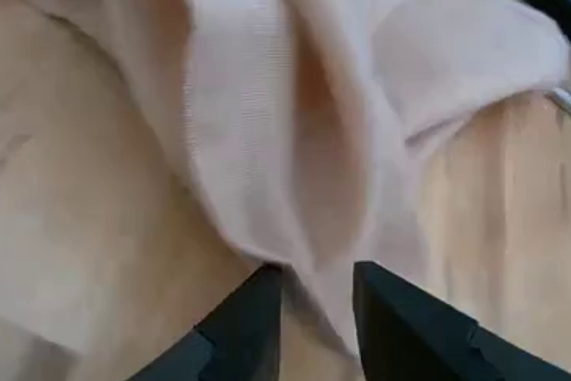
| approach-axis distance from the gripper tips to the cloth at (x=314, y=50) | 0.041 m. |
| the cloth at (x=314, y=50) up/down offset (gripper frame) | Up: 0.046 m. |
